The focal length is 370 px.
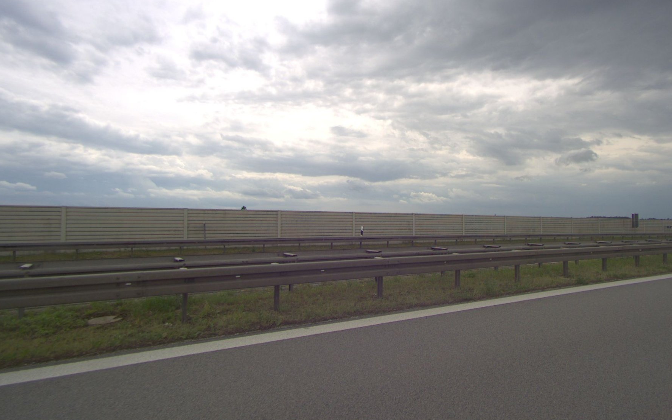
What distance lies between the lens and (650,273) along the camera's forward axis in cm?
977

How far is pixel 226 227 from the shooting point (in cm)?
1984

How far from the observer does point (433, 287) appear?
7.34 metres

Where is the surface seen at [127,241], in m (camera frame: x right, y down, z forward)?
(-8.94, 1.30, 16.10)

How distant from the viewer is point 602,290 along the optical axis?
7.41m

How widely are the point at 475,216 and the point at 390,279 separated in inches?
936

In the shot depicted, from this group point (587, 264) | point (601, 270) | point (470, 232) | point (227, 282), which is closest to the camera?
point (227, 282)

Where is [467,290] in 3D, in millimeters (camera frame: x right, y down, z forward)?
(2507, 1475, 7101)

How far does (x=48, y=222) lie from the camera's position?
53.2 ft

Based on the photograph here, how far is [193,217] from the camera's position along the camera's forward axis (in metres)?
19.1

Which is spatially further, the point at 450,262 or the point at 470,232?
the point at 470,232

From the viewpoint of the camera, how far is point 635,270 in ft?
33.3

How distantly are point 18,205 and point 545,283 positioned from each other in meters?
19.5

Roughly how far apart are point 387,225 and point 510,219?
43.4ft

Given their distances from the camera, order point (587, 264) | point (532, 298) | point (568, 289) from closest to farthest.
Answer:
point (532, 298)
point (568, 289)
point (587, 264)

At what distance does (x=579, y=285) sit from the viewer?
788 centimetres

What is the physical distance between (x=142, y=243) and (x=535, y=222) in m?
31.5

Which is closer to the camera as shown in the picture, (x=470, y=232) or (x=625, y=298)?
(x=625, y=298)

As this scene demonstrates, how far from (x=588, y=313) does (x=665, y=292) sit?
2.94 metres

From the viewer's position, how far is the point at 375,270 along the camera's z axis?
631 centimetres

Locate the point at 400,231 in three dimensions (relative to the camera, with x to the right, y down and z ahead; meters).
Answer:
(4.46, 1.42, 25.76)

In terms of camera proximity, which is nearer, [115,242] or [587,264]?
[587,264]

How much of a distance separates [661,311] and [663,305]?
417 millimetres
